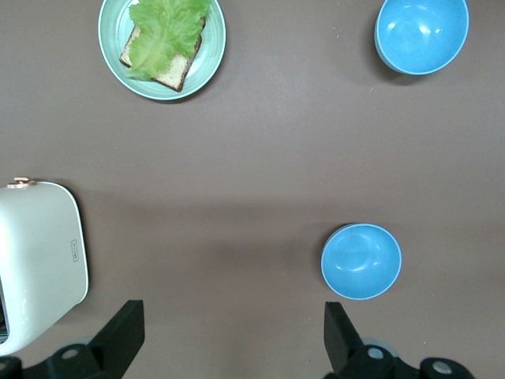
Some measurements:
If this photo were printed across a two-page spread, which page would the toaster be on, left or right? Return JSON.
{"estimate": "left"}

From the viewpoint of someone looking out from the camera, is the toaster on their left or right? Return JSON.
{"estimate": "left"}

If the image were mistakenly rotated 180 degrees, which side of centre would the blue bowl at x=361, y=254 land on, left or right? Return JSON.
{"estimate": "left"}

